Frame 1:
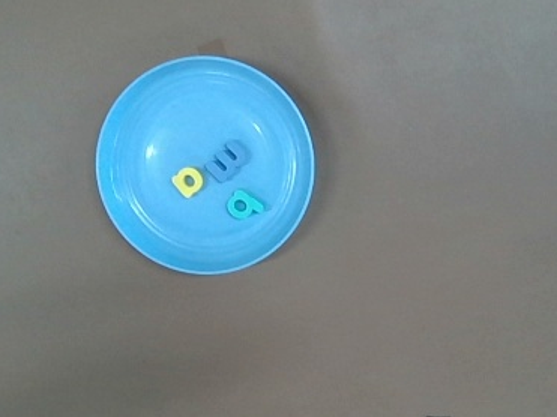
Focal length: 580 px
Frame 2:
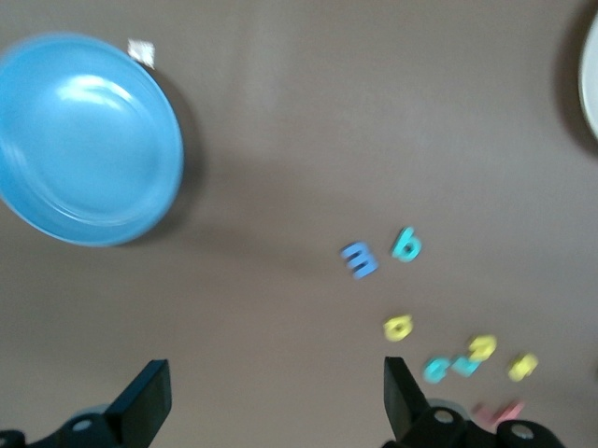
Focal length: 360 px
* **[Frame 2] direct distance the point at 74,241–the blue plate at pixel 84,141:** 10 cm
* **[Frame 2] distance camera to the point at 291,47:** 35 cm
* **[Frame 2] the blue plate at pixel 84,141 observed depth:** 37 cm
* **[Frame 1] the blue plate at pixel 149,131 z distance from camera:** 54 cm
